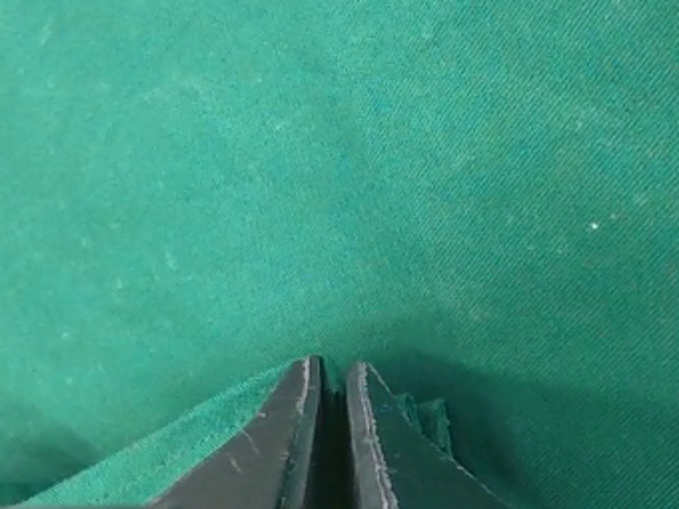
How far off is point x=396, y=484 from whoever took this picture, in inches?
3

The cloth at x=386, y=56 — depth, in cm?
15

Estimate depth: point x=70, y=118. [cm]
20

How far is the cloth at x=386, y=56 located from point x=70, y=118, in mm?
93

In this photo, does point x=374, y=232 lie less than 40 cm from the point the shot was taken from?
yes

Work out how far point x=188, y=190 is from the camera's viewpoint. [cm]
18

